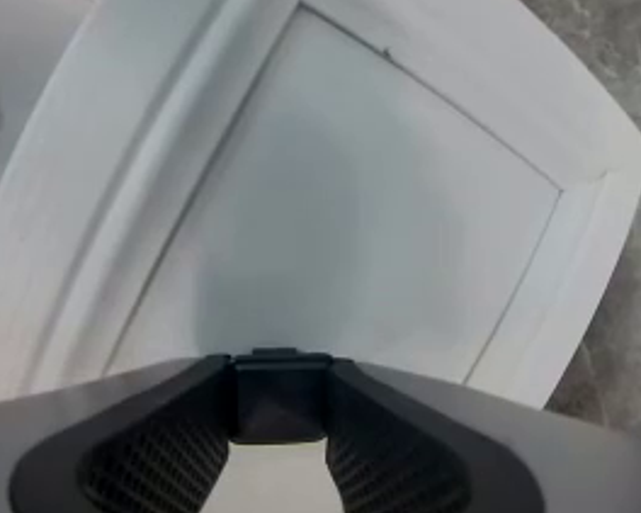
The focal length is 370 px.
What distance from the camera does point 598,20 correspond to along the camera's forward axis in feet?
1.39

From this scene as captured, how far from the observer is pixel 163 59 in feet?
0.28

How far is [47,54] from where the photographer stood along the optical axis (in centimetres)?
17.5

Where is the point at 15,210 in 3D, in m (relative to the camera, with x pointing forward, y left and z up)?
(0.085, 0.087, 0.010)

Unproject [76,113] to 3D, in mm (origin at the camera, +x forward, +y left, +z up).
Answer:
(83, 67, 37)

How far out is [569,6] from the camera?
1.594 feet

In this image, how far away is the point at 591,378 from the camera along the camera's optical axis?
32.3 cm

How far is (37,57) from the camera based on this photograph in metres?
0.17

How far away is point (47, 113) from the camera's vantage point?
81mm

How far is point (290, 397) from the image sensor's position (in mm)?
108

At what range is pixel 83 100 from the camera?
83 mm
